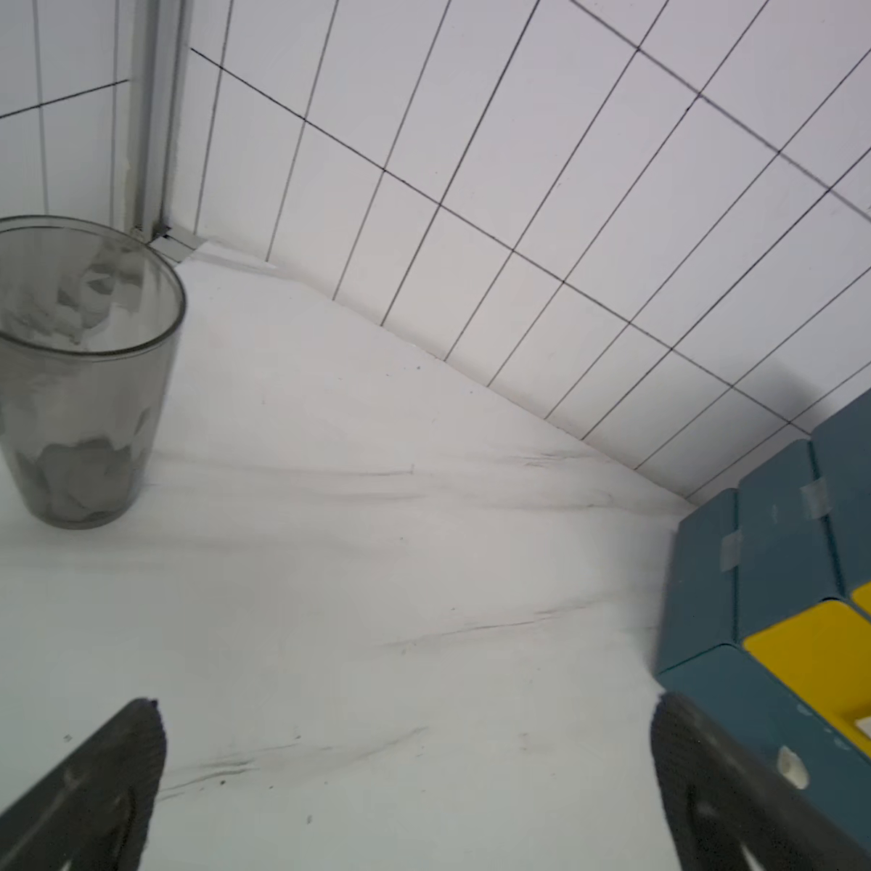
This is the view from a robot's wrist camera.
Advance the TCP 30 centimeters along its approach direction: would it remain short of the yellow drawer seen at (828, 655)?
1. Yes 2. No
2
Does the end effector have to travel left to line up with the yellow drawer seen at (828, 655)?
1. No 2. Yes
1
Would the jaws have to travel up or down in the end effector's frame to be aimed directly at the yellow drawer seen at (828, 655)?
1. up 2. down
2
